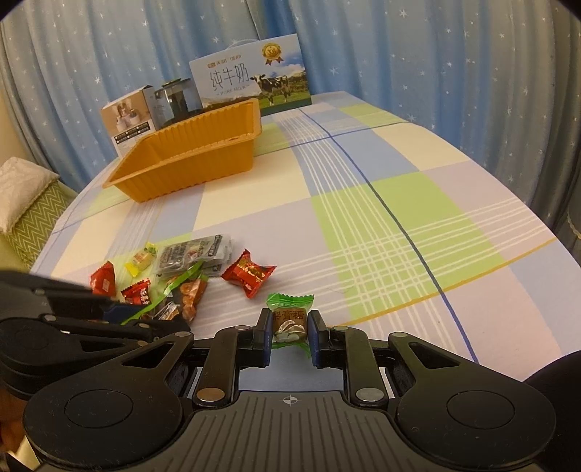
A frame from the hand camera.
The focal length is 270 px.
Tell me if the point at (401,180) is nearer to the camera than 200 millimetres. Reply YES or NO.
NO

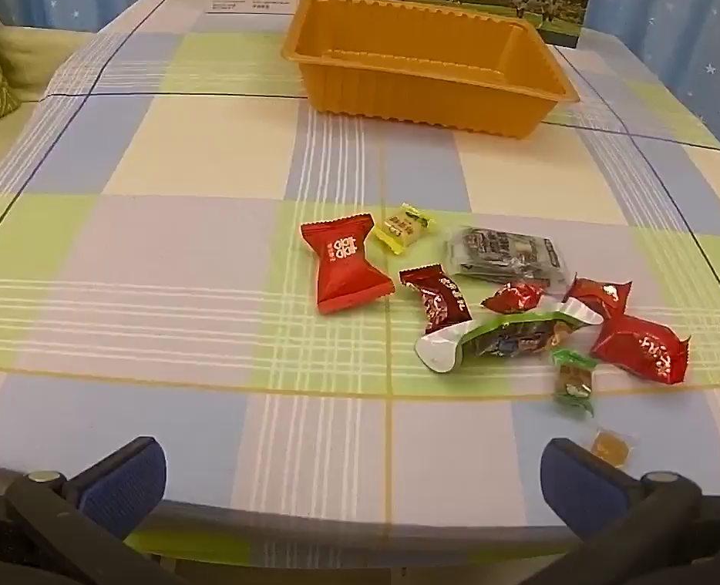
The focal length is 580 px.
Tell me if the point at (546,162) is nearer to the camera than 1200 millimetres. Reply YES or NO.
YES

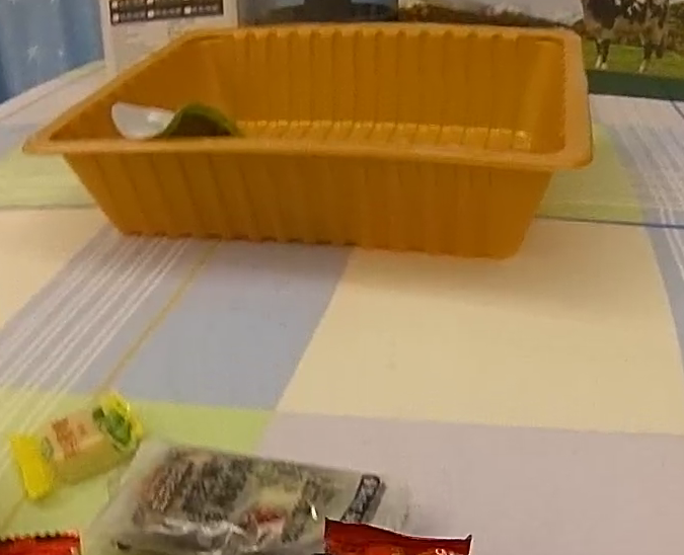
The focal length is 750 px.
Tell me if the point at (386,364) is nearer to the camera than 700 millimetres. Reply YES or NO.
YES

